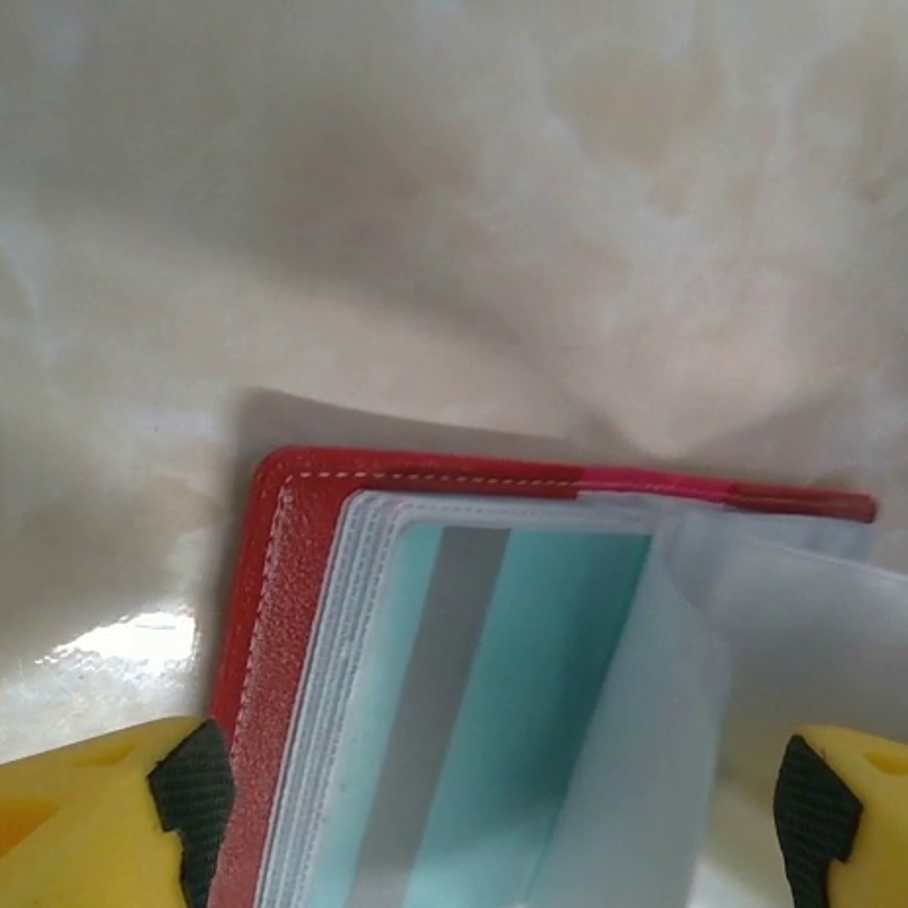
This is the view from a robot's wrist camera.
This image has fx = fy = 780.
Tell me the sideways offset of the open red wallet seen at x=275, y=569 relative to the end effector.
3.2 cm to the left
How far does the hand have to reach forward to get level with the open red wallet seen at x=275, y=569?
2.2 cm
